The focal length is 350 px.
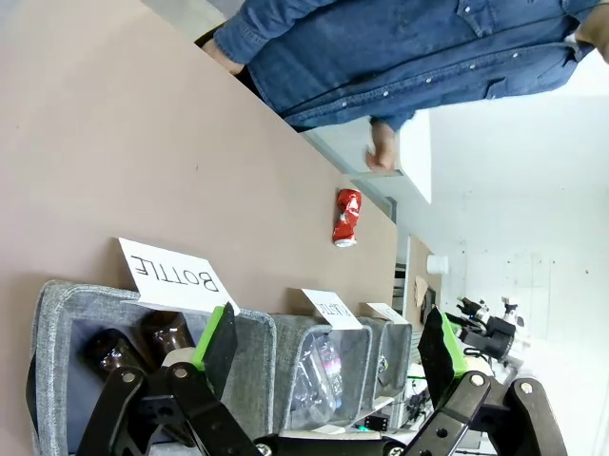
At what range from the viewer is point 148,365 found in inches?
13.23

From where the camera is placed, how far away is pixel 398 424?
5.906ft

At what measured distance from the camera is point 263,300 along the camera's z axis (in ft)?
1.863

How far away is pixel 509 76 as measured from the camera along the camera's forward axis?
0.517 metres

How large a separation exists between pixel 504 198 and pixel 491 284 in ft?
3.313

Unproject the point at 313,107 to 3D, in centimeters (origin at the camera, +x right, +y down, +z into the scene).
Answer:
(1.9, -26.4, 69.4)

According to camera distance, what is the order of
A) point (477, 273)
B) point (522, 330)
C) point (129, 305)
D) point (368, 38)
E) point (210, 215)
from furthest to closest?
1. point (477, 273)
2. point (522, 330)
3. point (368, 38)
4. point (210, 215)
5. point (129, 305)

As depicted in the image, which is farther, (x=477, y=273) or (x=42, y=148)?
(x=477, y=273)

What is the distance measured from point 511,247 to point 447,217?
856 millimetres

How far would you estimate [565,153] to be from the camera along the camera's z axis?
2.558 metres

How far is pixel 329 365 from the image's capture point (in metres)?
0.714

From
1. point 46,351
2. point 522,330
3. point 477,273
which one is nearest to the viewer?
point 46,351

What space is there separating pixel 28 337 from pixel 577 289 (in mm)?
3999

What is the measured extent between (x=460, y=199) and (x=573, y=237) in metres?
1.440

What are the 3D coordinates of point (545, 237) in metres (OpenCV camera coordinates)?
(2.603, 0.053, 3.094)

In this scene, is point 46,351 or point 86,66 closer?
point 46,351

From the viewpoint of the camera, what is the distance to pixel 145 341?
1.138 feet

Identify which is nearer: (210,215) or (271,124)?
(210,215)

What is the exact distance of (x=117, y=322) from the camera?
33.6cm

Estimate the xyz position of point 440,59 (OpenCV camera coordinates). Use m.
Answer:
(0.240, -0.308, 0.525)

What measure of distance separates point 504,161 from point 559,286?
4.684 ft

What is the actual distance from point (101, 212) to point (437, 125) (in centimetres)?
305.7

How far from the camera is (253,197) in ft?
1.809
